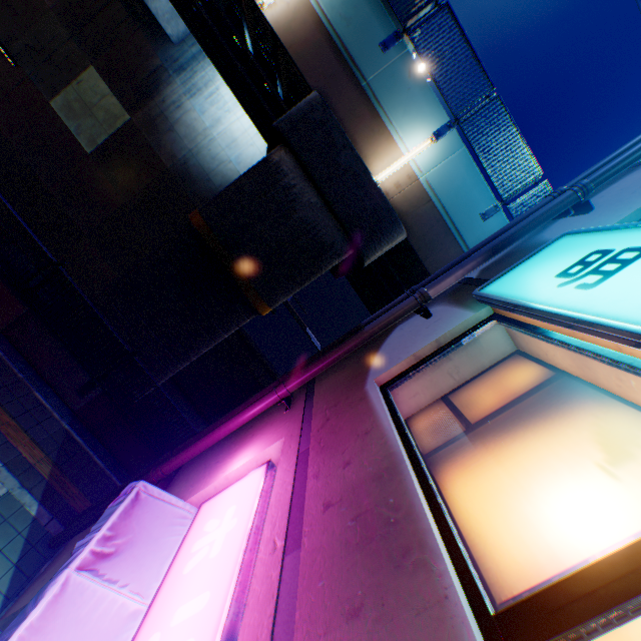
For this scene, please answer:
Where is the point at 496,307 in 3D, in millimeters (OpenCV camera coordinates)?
(1983, -141, 3615)

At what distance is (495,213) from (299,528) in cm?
932

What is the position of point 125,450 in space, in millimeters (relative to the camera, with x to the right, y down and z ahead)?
(-4848, 3228, 7977)

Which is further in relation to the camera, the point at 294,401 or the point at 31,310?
the point at 31,310

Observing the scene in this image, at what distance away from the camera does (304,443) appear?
363cm

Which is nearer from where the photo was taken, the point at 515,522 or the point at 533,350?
the point at 515,522

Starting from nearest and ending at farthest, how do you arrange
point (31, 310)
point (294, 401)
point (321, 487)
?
point (321, 487) → point (294, 401) → point (31, 310)

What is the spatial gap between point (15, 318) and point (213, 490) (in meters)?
6.73

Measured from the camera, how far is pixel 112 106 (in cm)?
1662

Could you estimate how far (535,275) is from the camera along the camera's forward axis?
136 inches

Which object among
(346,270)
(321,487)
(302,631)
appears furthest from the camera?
(346,270)

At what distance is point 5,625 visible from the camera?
4.79 metres

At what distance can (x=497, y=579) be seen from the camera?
1953 mm

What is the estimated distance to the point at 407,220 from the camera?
901 centimetres

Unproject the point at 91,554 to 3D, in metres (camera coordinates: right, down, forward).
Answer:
(-2.36, 2.42, 3.31)

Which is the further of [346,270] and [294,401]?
[346,270]

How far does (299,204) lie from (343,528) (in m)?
7.52

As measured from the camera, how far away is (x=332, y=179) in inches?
317

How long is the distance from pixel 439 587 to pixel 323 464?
63.8 inches

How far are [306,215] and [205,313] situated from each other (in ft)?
12.6

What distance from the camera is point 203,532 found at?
11.4 feet

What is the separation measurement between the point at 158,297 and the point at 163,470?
16.7 feet

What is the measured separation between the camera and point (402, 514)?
198 centimetres
